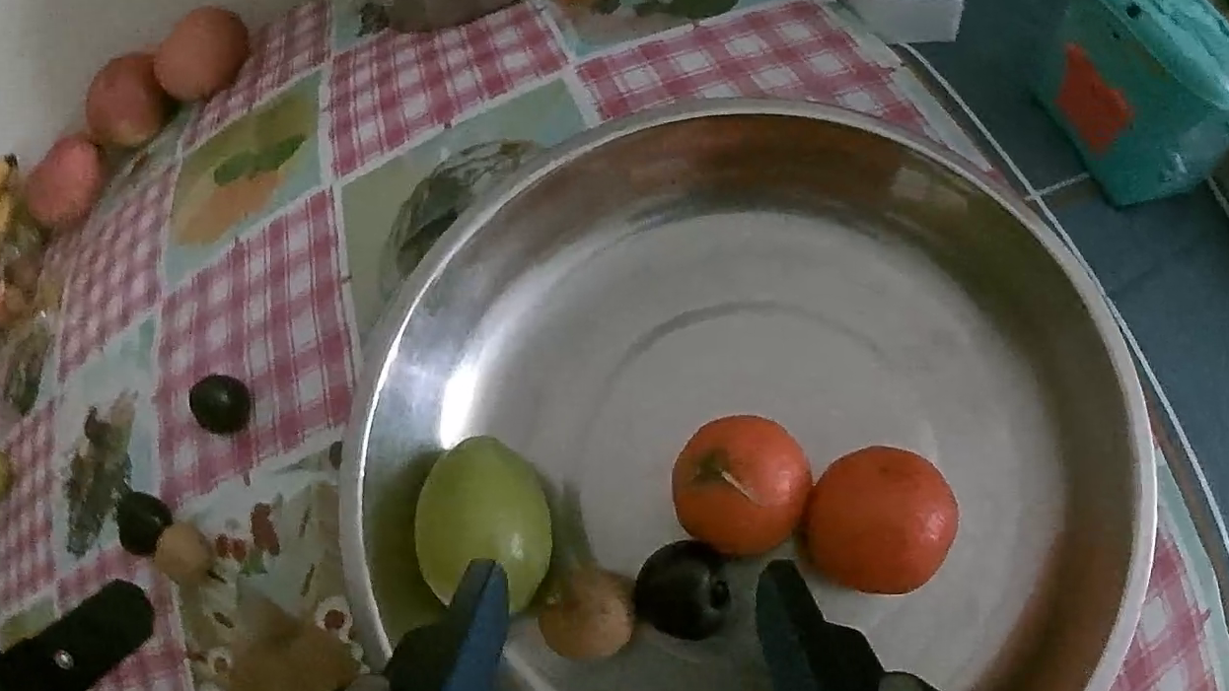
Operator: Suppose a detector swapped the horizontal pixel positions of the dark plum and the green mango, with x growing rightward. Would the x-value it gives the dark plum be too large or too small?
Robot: too small
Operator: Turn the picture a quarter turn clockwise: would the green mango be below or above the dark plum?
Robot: above
